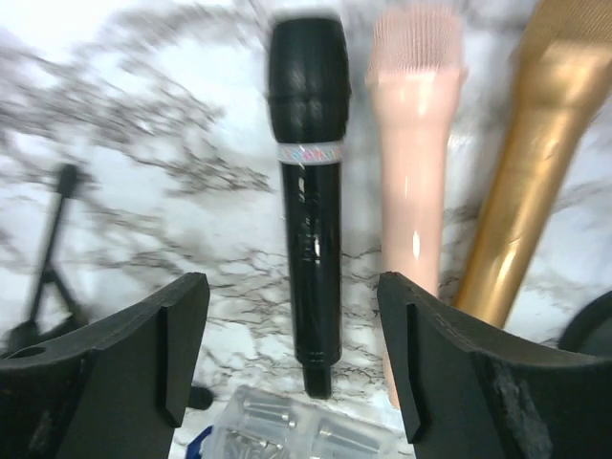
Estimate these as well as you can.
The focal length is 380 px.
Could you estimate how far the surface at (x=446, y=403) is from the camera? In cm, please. That's 7.9 cm.
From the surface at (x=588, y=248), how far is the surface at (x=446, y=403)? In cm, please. It comes to 20.5 cm.
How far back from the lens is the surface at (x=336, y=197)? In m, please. Depth: 0.206 m.
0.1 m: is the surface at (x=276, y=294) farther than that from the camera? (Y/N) Y
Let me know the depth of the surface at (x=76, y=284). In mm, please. About 279 mm.
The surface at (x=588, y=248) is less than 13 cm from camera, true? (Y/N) N
